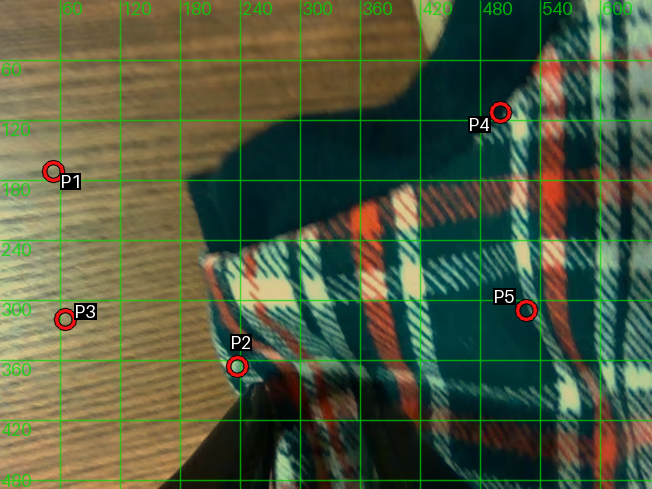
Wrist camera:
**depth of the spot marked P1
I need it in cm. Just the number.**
9.3

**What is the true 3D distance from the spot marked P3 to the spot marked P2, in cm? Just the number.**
4.1

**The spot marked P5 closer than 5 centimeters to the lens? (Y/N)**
N

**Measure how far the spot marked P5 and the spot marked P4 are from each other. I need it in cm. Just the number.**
3.5

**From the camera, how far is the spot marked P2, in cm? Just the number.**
9.0

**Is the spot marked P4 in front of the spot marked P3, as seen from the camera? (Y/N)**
Y

